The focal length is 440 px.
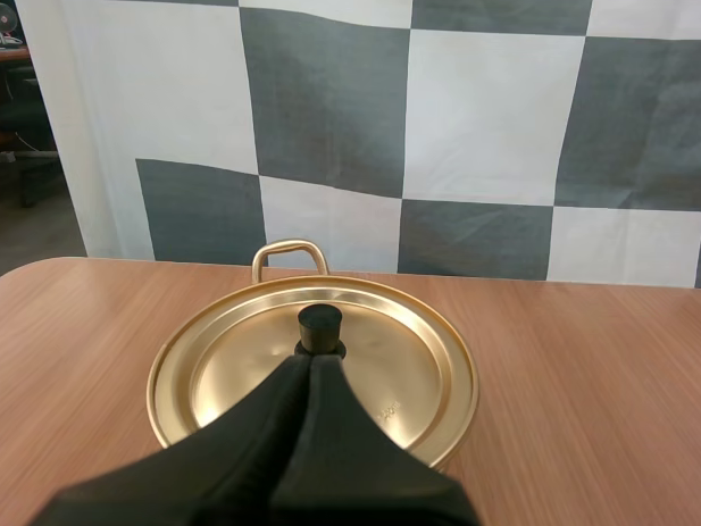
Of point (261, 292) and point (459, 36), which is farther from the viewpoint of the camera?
point (459, 36)

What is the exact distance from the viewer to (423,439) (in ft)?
0.652

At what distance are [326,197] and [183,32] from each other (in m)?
0.208

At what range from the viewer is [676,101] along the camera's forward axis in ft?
1.310

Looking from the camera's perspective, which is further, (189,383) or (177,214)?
(177,214)

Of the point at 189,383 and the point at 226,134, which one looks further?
the point at 226,134

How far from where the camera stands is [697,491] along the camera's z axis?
249mm

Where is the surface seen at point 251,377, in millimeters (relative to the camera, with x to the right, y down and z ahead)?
(-53, 62, 238)

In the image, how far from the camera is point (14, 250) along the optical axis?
2.055m

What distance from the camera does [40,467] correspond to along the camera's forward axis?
259 millimetres

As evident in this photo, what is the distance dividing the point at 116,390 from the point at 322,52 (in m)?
0.331

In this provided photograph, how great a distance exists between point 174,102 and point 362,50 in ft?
0.671

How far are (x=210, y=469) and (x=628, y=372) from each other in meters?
0.366

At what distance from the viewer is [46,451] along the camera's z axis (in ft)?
0.880

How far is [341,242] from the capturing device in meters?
0.481

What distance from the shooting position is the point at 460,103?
0.416 metres

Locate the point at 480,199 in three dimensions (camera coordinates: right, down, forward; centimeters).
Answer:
(13.0, -6.4, 44.2)
